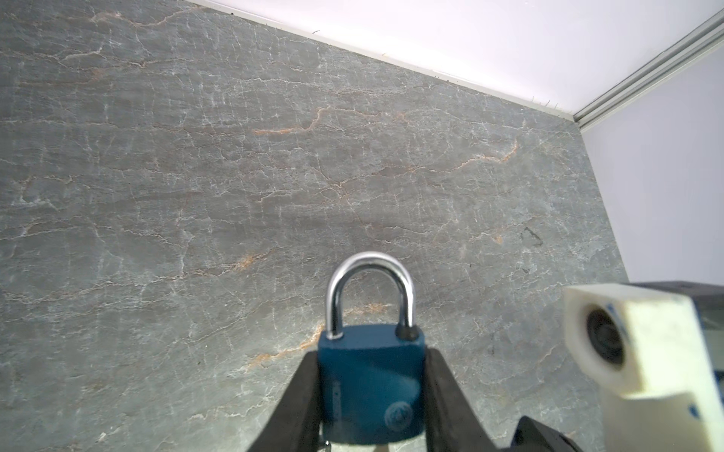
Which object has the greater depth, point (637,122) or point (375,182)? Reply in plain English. Farther: point (637,122)
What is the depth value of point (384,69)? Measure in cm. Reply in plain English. Roughly 46 centimeters from the viewpoint.
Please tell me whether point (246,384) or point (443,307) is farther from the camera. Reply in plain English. Farther: point (443,307)
